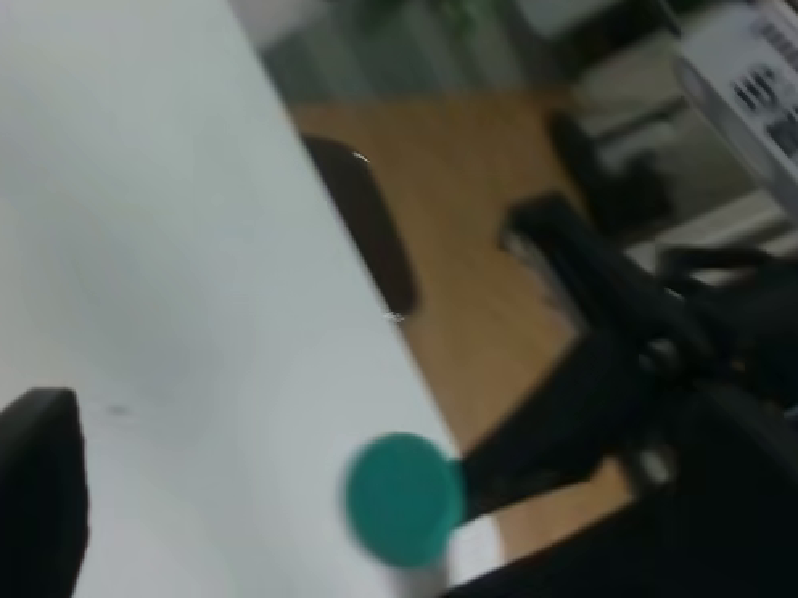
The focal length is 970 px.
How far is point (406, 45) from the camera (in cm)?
302.7
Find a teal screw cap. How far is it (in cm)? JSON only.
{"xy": [404, 489], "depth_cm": 19.3}
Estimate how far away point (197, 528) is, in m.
0.452
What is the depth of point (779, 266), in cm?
25.5
